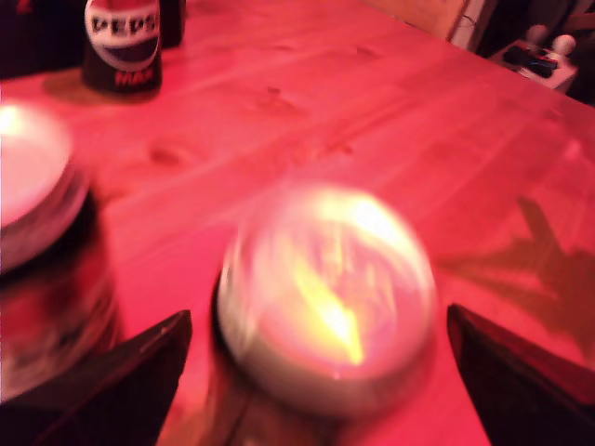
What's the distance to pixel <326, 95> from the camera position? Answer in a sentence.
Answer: It's roughly 43.7 centimeters from the lens.
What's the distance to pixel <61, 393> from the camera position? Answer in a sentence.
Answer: It's roughly 8.4 centimeters from the lens.
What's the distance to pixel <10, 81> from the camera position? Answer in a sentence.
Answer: It's roughly 35.1 centimeters from the lens.
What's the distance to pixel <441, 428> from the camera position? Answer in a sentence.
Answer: It's roughly 20.3 centimeters from the lens.
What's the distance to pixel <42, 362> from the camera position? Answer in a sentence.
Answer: It's roughly 13.3 centimeters from the lens.
